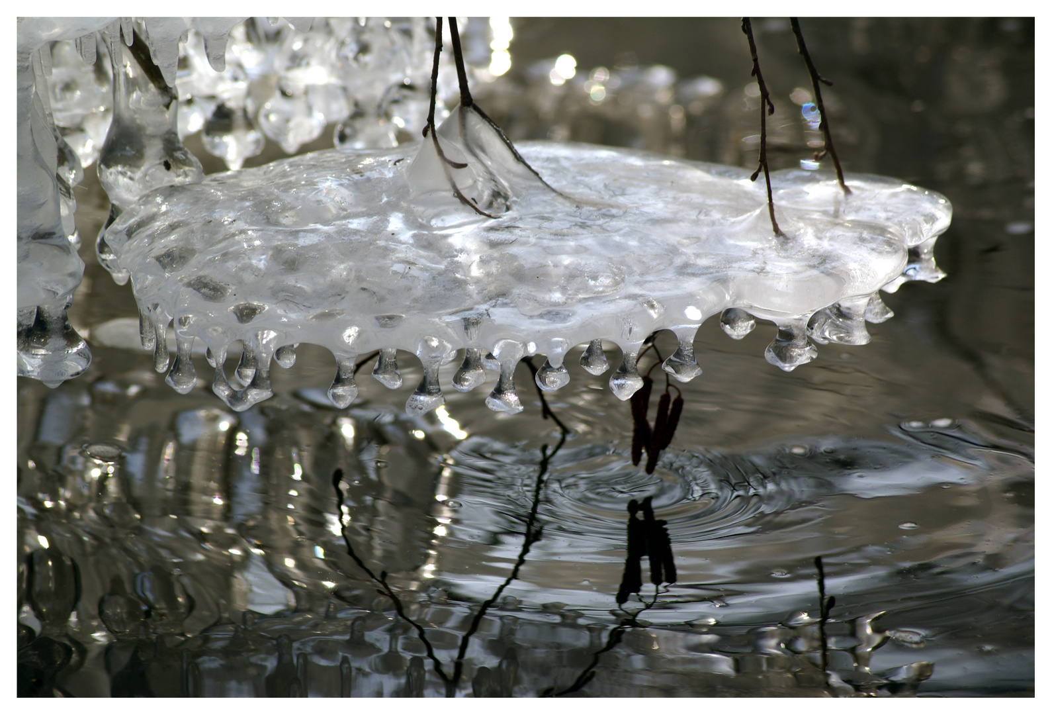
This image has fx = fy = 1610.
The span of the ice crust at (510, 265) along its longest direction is 26.0 cm.
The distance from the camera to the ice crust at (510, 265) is 50.1 cm.
